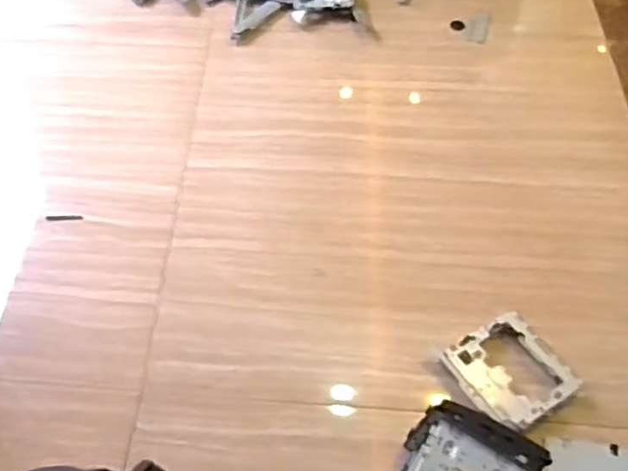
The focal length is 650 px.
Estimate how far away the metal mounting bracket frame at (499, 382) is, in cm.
89.2
